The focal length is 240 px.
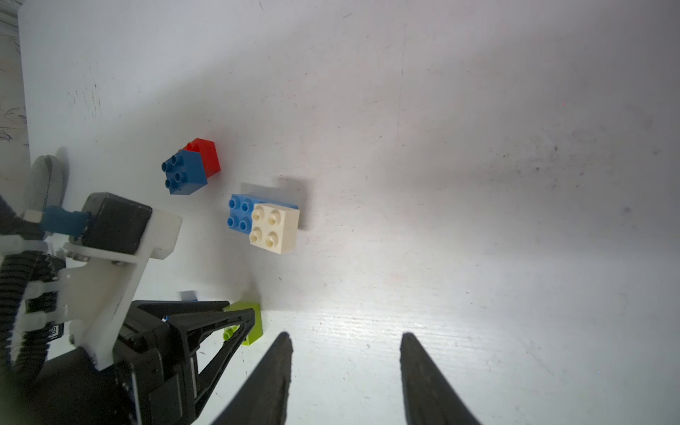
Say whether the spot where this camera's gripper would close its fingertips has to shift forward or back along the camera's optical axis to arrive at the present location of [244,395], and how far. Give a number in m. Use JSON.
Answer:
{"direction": "back", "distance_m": 0.031}

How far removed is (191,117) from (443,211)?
279 mm

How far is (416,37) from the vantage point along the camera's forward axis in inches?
6.71

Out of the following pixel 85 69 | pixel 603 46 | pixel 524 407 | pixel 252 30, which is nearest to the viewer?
pixel 603 46

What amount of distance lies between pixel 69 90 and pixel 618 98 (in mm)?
666

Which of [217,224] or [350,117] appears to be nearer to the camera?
[350,117]

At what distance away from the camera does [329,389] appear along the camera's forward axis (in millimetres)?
213

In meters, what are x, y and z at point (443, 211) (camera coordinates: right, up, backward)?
(0.074, 0.000, -0.169)

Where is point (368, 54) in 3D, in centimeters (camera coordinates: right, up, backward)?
(2.2, 11.4, -18.5)

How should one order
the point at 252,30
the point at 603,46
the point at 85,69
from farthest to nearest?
the point at 85,69 > the point at 252,30 > the point at 603,46

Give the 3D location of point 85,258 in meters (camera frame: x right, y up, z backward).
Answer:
(-0.145, -0.025, -0.136)

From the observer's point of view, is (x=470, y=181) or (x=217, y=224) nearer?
(x=470, y=181)

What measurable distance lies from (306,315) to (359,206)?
4.20 inches

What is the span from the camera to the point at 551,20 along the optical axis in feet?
0.461

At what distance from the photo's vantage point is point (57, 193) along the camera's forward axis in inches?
15.86

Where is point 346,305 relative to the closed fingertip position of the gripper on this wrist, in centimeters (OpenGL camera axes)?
(0.5, -2.3, -10.7)

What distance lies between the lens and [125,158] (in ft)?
1.074

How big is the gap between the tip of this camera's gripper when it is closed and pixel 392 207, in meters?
0.110

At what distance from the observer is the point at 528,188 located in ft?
0.488

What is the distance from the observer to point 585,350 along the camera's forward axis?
14.1 centimetres

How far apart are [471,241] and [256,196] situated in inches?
7.48

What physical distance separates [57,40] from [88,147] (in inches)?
8.23

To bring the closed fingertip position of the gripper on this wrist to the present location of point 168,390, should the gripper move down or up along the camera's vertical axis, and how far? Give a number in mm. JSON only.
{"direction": "down", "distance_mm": 54}

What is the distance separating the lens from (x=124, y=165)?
1.079 ft

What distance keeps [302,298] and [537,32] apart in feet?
0.806

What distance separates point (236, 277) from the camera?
0.252 m
